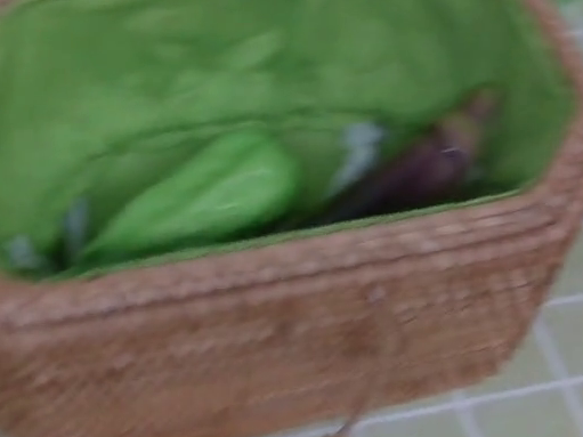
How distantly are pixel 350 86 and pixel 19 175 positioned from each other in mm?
151

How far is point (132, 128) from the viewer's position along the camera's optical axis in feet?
1.52

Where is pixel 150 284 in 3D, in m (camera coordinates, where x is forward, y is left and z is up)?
(0.320, 0.044, -0.021)

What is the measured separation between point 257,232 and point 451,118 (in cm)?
9.4

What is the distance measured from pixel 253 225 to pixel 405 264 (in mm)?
106

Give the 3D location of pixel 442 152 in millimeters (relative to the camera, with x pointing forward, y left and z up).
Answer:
(428, -62, 27)

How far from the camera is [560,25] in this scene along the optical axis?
0.39 m

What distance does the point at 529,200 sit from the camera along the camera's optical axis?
1.149 ft

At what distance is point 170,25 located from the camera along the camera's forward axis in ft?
1.42

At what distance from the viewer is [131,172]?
0.46 m

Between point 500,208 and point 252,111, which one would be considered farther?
point 252,111

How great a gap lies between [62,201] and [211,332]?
0.450 feet

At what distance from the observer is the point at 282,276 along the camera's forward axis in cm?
32.9

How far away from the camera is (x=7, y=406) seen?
0.36 meters

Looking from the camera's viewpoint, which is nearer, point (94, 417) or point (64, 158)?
point (94, 417)

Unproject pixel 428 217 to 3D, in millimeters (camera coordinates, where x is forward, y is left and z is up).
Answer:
(343, -45, 0)

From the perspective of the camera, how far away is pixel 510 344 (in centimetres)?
41.5

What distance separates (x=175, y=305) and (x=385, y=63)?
0.18 meters

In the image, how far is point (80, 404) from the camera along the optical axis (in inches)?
13.60

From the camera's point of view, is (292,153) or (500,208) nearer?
(500,208)

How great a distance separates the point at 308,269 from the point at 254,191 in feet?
0.34
